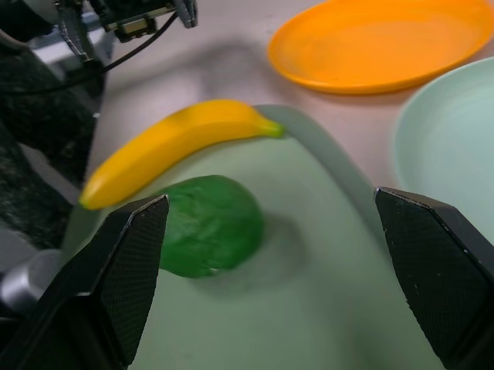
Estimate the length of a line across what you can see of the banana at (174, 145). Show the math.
Real size ≈ 13.8 cm
Edges: (87, 182), (256, 112)
Size in pixels = √((256 - 87)² + (182 - 112)²) = 183 px
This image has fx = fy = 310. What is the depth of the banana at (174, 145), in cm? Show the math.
Depth = focal length × real size / size in pixels = 310 × 13.8 / 183 = 23.4 cm
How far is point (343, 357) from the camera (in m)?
0.135
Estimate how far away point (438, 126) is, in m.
0.203
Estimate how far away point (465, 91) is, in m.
0.212
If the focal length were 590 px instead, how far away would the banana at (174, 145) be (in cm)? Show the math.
Depth = focal length × real size / size in pixels = 590 × 13.8 / 183 = 44.5 cm
